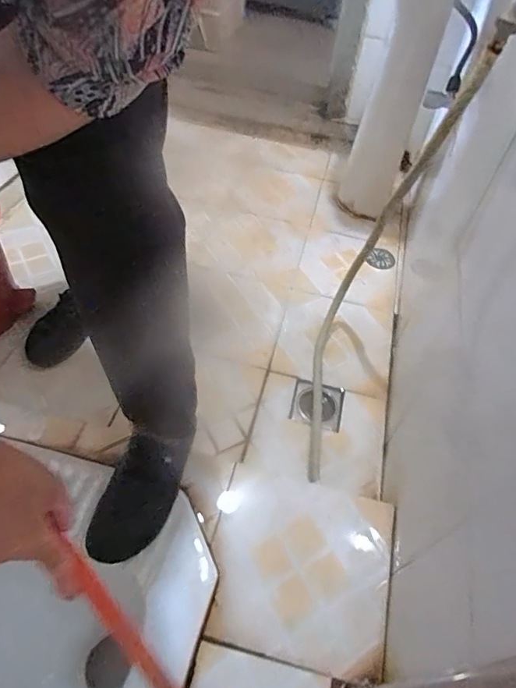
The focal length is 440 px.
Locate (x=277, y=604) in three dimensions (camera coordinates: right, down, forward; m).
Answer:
(0.026, 0.352, 0.602)

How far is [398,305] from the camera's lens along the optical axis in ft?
3.563

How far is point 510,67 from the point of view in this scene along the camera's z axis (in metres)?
0.674

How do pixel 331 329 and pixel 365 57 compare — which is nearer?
pixel 331 329

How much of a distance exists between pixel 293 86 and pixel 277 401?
1167 millimetres

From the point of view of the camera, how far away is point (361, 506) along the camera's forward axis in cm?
71.7

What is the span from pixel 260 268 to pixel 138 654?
853mm

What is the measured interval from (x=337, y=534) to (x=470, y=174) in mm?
712

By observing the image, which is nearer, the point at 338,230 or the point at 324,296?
the point at 324,296

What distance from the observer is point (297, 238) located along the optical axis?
119.3cm

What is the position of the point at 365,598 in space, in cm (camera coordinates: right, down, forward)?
(14.8, 35.0, 61.4)

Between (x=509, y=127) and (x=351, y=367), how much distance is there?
1.682ft

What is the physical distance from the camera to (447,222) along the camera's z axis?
98.0cm

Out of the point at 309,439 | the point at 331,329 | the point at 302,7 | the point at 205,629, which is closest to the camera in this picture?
the point at 205,629

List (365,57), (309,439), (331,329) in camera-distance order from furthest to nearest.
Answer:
(365,57), (331,329), (309,439)

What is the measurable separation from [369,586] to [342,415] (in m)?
0.339

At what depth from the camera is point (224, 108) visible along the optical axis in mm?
1407

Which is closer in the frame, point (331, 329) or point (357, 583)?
point (357, 583)

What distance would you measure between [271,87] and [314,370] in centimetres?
107.0

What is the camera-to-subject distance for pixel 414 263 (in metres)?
1.107

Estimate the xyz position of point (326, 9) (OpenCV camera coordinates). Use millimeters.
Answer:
(256, -1234, 1625)

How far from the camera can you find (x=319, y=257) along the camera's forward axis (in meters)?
1.150

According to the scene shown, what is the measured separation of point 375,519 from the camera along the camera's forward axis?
2.287 ft
